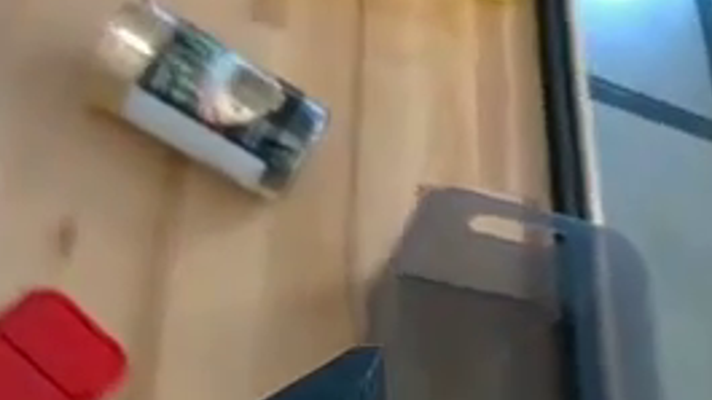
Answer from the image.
1. Which is further off, point x=514, y=55 or point x=36, y=336?
I think point x=514, y=55.
2. Which is further off, point x=619, y=95 or point x=675, y=374?
I think point x=619, y=95.
3. Which is further off, point x=425, y=221 or point x=533, y=76?
I think point x=533, y=76.
4. Quick sanity check: point x=514, y=9 more than 1000 mm out from the camera? Return a boolean.
false
5. Please compute the straight-line distance between point x=533, y=76 and point x=425, y=221. A rough figure will do.
Roughly 230 mm in a straight line.
6. Give an estimate of the distance between point x=675, y=374 and point x=514, y=9. A rough figure will do.
They're about 1216 mm apart.
